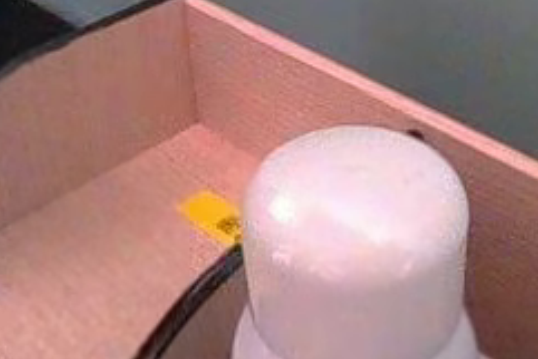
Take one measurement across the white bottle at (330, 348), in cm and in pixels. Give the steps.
True span: about 4.2 cm
Edges: (235, 347), (476, 351)
Apparent span = sqrt((476 - 235)^2 + (351 - 347)^2) = 241 px
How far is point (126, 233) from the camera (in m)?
0.291
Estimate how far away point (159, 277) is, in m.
0.273
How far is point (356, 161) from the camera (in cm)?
13.8
